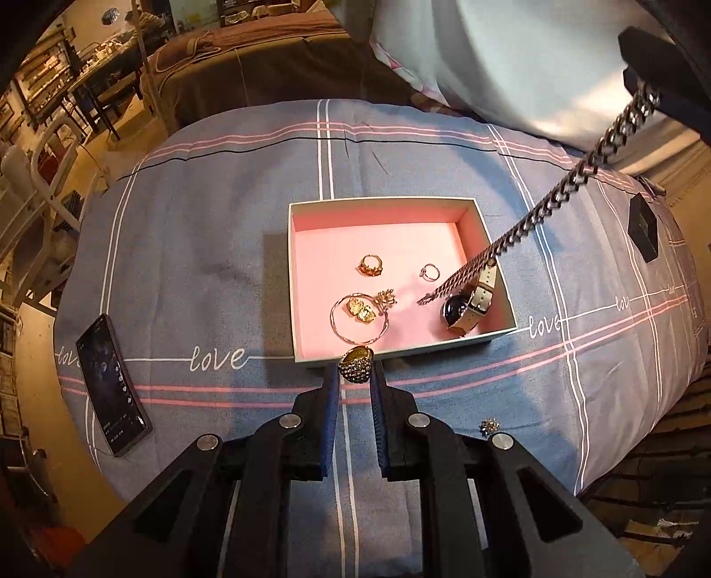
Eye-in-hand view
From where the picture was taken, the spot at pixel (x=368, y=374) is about 12 cm away.
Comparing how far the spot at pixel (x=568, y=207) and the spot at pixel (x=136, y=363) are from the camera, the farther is the spot at pixel (x=568, y=207).
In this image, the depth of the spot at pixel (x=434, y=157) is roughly 34 cm.
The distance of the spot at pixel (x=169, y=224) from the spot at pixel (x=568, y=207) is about 62 cm.
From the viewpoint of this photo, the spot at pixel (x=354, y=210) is 27 cm away.
